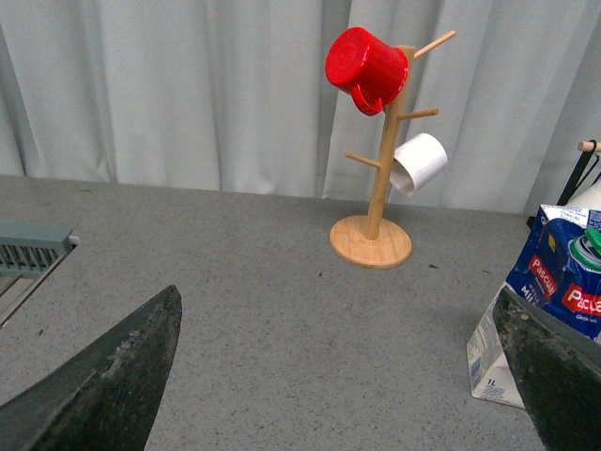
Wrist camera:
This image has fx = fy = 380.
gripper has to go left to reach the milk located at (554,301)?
no
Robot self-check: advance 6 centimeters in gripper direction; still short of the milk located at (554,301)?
yes
